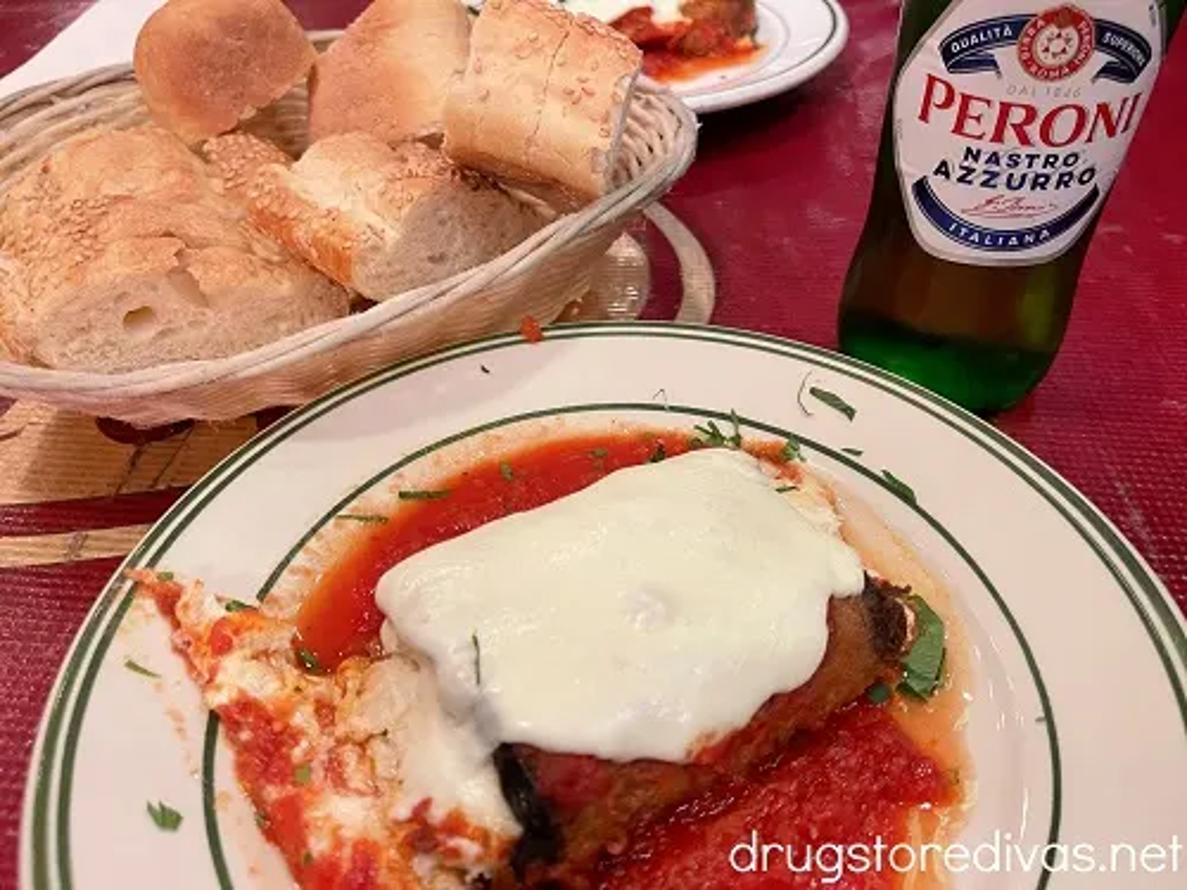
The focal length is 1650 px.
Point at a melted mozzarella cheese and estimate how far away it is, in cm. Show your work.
Position in the image: (625, 611)
Edge pixels: (388, 634), (858, 568)
Apparent size = sqrt((858 - 388)^2 + (634 - 568)^2) = 475 px
Physical size: about 10.7 cm
Depth = focal length * physical size / apparent size = 1650 * 10.7 / 475 = 37.2 cm
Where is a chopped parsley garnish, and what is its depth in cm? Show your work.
Position in the image: (924, 653)
Edge pixels: (919, 696), (927, 604)
Apparent size = sqrt((927 - 919)^2 + (696 - 604)^2) = 92 px
Physical size: about 2.3 cm
Depth = focal length * physical size / apparent size = 1650 * 2.3 / 92 = 41.2 cm
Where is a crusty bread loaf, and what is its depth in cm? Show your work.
Position in the image: (385, 214)
Edge pixels: (250, 200), (535, 229)
Apparent size = sqrt((535 - 250)^2 + (229 - 200)^2) = 286 px
Physical size: about 8.4 cm
Depth = focal length * physical size / apparent size = 1650 * 8.4 / 286 = 48.5 cm
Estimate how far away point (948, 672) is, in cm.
40.3
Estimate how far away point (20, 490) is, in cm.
47.2
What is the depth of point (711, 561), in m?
0.381
